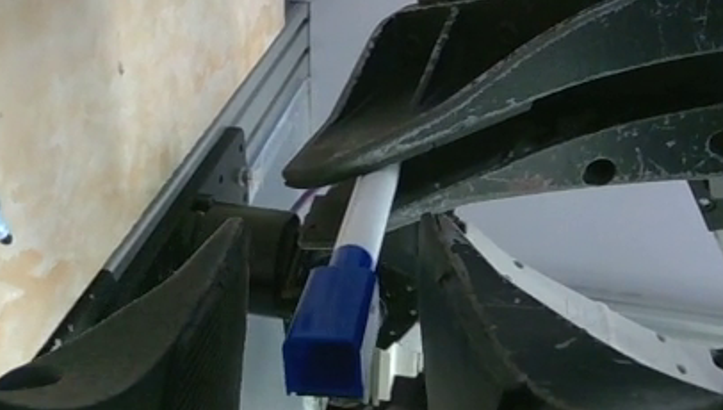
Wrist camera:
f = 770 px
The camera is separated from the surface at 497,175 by 20.0cm.
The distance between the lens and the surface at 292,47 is 65.9cm.
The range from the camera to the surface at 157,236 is 41.4cm.
